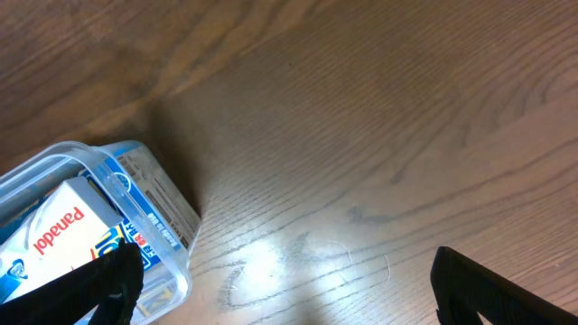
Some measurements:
Input: Robot self-check: advance 5 centimeters in gripper direction; still short of the container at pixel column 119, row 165?
a) Yes b) No
Output: a) Yes
Input: Does the container lie left or right of the jaws?
a) right b) left
Output: b) left
